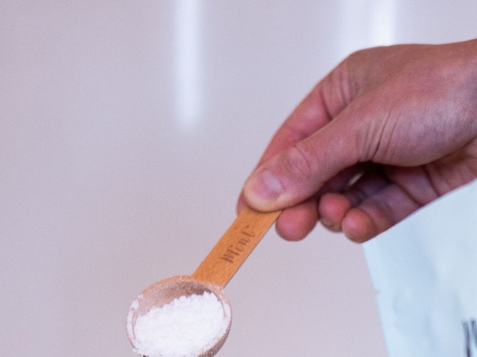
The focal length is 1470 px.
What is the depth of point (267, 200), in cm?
46.6
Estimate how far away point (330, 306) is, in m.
0.59
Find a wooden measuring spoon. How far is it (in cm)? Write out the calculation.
Position in the image: (206, 280)
Edge pixels: (140, 353), (278, 210)
Size in the image = sqrt((278 - 140)^2 + (353 - 210)^2) = 199 px
Actual size ≈ 6.2 cm
Depth = focal length * actual size / size in the image = 1470 * 6.2 / 199 = 45.8 cm
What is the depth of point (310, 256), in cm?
59.7
